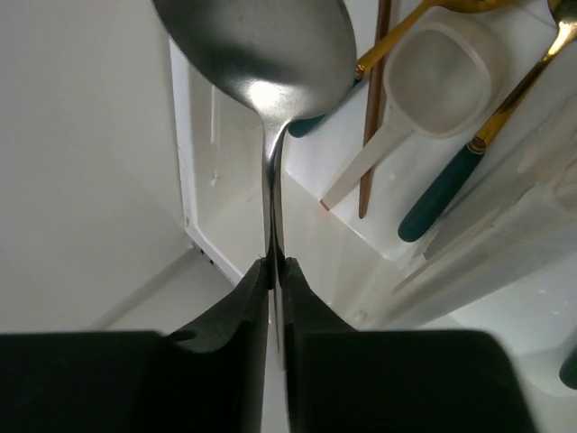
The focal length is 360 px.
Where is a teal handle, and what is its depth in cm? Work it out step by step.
Position in the image: (429, 207)
Edge pixels: (430, 186), (449, 201)
Span in pixels = sqrt((449 - 430)^2 + (201 - 186)^2) = 24 px
Physical span ≈ 1.4 cm
Depth = focal length * physical span / span in pixels = 360 * 1.4 / 24 = 21.0 cm
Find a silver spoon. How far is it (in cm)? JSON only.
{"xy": [281, 56], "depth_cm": 10.3}
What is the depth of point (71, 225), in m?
0.408
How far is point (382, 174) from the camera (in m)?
0.230
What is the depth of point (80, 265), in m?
0.481
